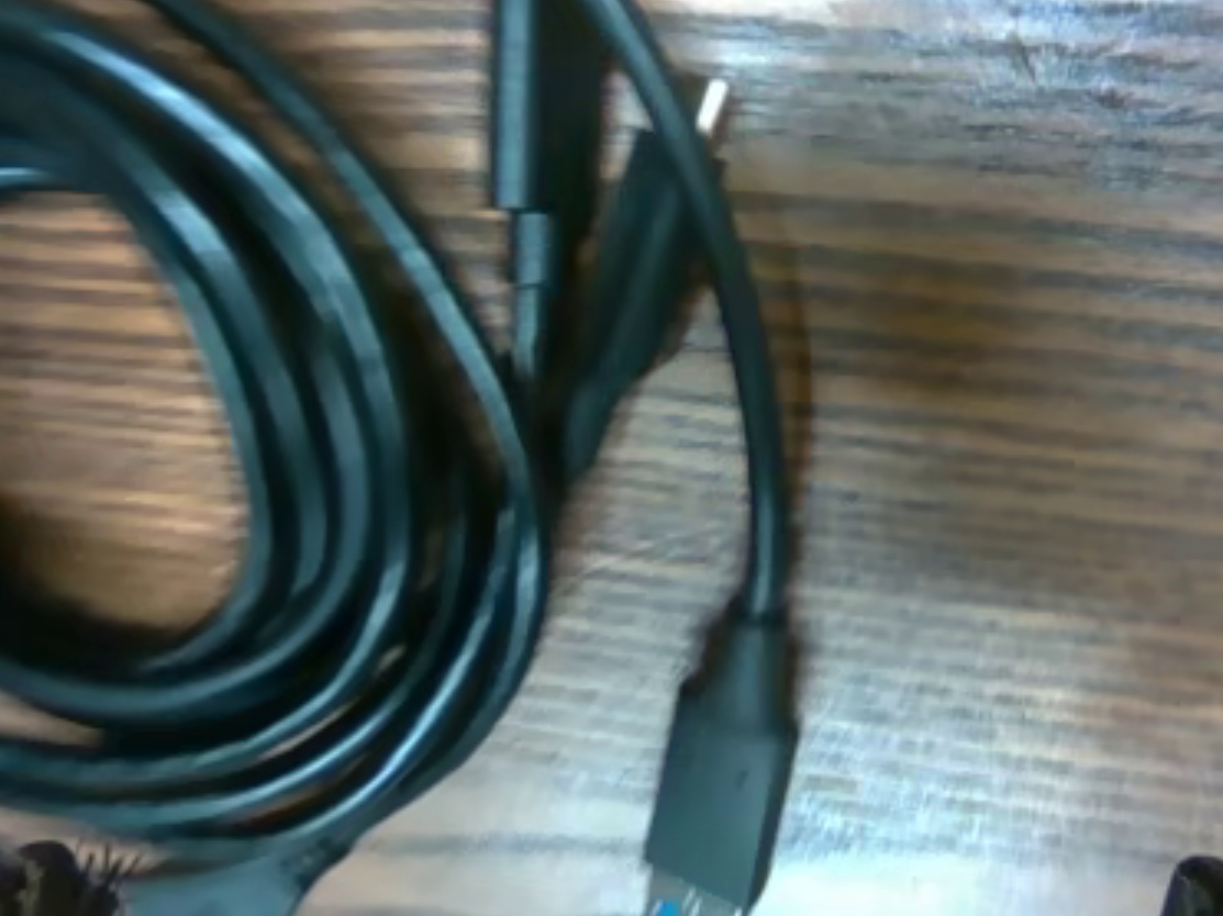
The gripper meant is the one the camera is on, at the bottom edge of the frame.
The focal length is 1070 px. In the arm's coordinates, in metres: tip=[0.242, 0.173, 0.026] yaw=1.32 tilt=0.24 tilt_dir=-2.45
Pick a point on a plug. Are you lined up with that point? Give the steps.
Plug: pixel (736, 716)
Where the gripper would land: (687, 764)
Error right in the image ≈ 0.006 m
Error up in the image ≈ 0.007 m
Image right, in the arm's axes = (cos(yaw), sin(yaw)) = (cos(1.32), sin(1.32)) = (0.248, 0.969)
Image up, in the arm's axes = (-sin(yaw), cos(yaw)) = (-0.969, 0.248)
Move = error right × image right + error up × image up = 0.006 × (0.248, 0.969) + 0.007 × (-0.969, 0.248) = (-0.005, 0.008) m
Target = tip + move = (0.242, 0.173) + (-0.005, 0.008) = (0.237, 0.181) m
Length of the move = √((-0.005)² + 0.008²) = 0.009 m
Lined up (within 0.02 m)? 0.009 < 0.02, so yes
